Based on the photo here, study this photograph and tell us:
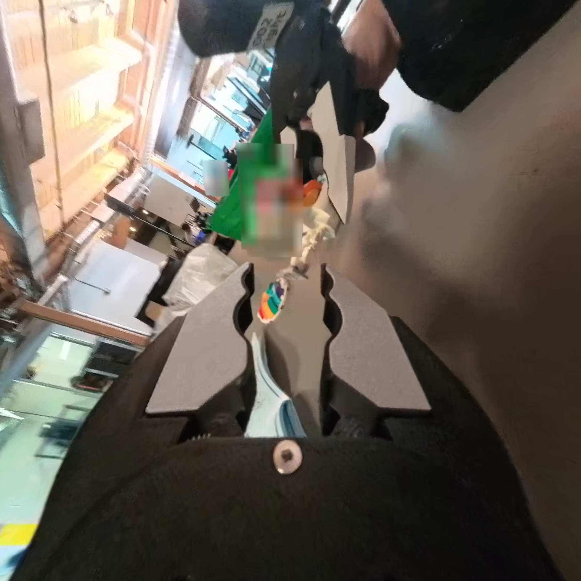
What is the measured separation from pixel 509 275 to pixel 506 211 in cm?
3.7

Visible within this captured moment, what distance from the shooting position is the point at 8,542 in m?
3.51

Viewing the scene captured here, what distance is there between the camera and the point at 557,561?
0.232 feet

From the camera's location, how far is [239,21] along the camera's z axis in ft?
0.55

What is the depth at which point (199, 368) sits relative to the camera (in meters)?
0.07

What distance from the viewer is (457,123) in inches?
7.04

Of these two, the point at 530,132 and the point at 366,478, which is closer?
the point at 366,478

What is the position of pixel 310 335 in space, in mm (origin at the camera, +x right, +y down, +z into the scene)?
(18, 41, 221)

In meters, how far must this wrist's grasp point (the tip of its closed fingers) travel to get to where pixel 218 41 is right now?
0.17

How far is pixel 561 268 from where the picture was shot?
0.10m

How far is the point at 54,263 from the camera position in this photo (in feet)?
15.56

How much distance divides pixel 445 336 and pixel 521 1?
0.689 ft

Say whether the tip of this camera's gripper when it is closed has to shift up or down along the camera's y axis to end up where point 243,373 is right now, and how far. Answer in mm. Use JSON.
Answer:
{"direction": "down", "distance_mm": 39}

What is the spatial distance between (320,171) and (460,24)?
0.429ft

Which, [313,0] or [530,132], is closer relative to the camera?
[530,132]

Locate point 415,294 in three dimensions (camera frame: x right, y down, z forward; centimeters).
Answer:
(7.6, 0.2, 14.8)

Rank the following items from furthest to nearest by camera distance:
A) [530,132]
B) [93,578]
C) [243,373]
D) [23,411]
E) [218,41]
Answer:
[23,411]
[218,41]
[530,132]
[243,373]
[93,578]

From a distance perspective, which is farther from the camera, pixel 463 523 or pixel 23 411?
pixel 23 411

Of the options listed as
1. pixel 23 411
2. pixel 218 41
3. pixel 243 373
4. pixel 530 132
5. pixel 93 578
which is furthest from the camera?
pixel 23 411

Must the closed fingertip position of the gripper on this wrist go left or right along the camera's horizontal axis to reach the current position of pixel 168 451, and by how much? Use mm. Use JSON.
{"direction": "left", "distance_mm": 26}

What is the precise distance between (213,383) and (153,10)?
6.78 m

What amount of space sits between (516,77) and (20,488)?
6.52 m

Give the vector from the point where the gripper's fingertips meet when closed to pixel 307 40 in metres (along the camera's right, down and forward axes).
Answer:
(0.013, -0.174, 0.032)

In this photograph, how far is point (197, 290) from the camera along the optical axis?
20.06 inches

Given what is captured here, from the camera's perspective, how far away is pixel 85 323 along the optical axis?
4194 mm

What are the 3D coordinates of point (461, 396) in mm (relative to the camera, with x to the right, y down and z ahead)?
(46, 29, 66)

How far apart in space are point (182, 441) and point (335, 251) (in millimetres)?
216
